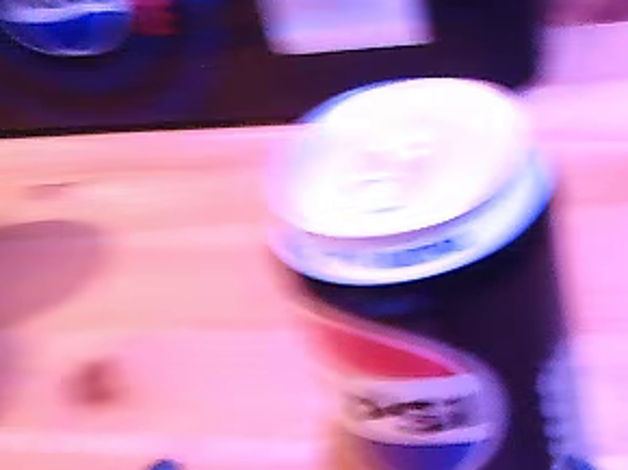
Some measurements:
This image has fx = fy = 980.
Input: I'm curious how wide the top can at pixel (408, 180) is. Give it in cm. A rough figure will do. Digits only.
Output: 6
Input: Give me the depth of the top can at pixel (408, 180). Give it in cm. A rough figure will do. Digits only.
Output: 20
